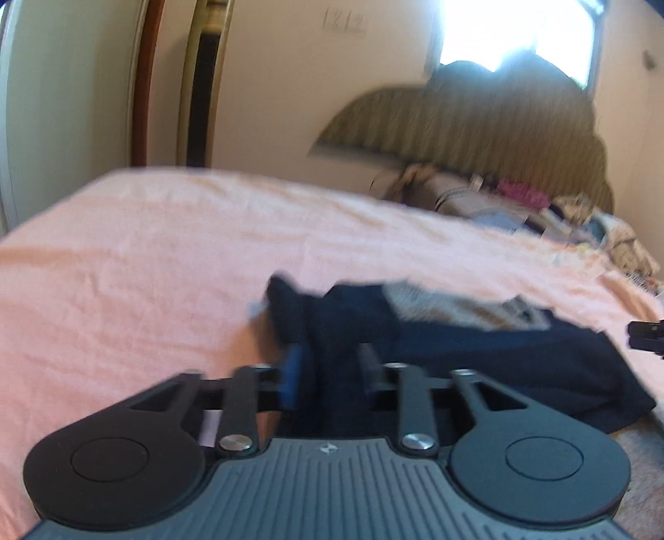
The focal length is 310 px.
Query: So how far away from us is the surface at (375, 33) in this picture in millimeters? No need to be exact.
Result: About 944 millimeters
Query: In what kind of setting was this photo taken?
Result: The photo was taken indoors, in what appears to be a bedroom.
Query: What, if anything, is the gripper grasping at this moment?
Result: The gripper does not appear to be grasping anything, as its jaws are open in front of a dark cloth.
Query: depth check: the pink bedspread seen at (145, 270) beyond the surface at (337, 96)?
Result: No
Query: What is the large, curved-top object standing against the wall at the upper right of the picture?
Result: A padded, striped headboard
